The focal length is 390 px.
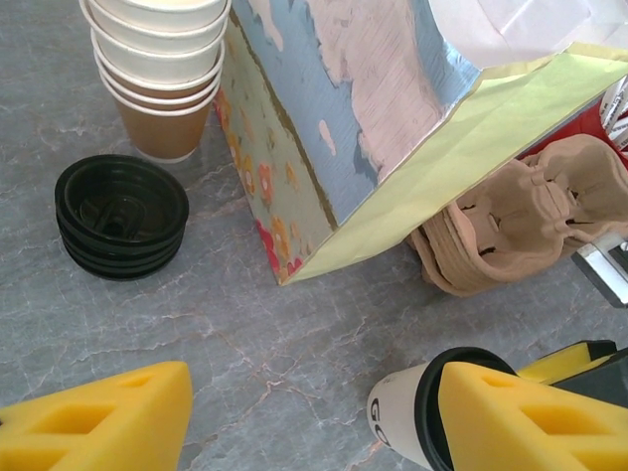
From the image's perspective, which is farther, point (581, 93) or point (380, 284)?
point (380, 284)

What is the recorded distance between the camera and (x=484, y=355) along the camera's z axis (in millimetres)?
263

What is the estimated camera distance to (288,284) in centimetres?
36.0

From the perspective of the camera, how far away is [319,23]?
0.190 meters

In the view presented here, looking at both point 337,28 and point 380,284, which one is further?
point 380,284

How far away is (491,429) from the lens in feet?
0.228

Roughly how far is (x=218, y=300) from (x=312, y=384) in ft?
0.355

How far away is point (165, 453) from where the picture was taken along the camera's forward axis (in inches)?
3.12

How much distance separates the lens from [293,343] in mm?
342

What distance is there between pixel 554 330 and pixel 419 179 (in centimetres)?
33.4

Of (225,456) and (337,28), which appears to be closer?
(337,28)

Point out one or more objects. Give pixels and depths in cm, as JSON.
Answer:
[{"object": "paper bag", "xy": [395, 115], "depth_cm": 16.1}]

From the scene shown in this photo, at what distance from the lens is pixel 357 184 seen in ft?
0.649

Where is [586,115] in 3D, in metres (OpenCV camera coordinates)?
(0.290, -0.127, 0.414)

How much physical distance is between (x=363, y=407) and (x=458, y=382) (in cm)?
28.5

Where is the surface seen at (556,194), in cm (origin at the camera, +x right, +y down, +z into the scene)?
(22.0, -3.7, 35.2)

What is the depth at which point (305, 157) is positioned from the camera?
24.3 centimetres

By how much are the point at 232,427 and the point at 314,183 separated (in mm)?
204
